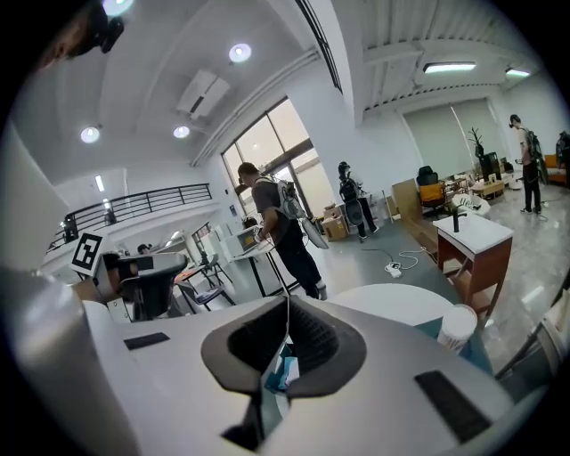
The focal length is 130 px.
Q1. Let me know the depth of the spot at pixel <174, 199>.
A1. Somewhere near 14.0 feet.

Q2. Let me know the depth of the spot at pixel <358, 260>.
A2. Somewhere near 6.3 feet.

Q3. Let me know the depth of the spot at pixel <327, 222>.
A3. Somewhere near 10.3 feet.

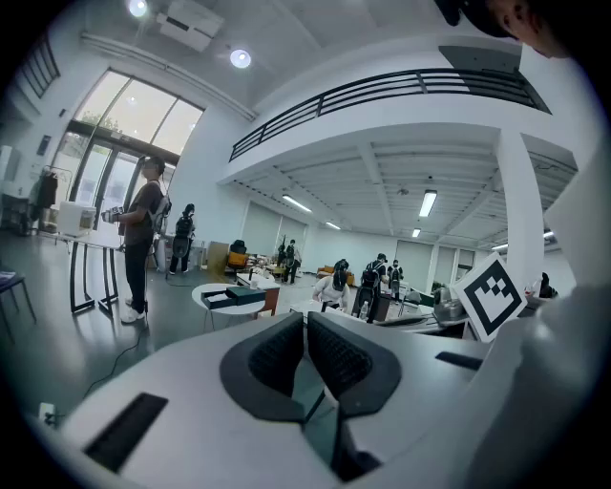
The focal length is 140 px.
Q4. Let me know the depth of the spot at pixel <392, 127>.
A4. Somewhere near 3.6 feet.

Q5. Let me know the depth of the spot at pixel <373, 229>.
A5. Somewhere near 18.1 feet.

Q6. Let me know the depth of the spot at pixel <192, 139>.
A6. Somewhere near 9.8 feet.

